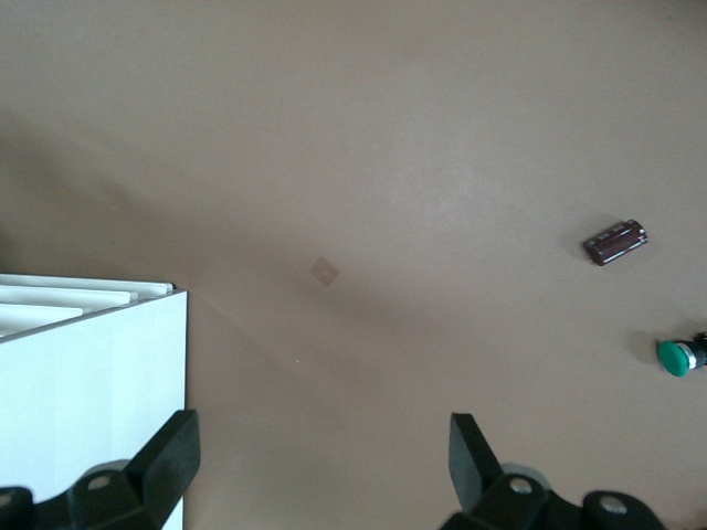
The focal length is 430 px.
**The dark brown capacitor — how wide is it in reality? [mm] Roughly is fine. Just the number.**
31

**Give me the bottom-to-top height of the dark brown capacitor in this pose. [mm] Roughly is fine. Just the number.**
25

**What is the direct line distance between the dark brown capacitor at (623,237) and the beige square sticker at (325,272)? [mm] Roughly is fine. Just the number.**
324

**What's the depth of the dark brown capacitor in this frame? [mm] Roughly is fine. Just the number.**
442

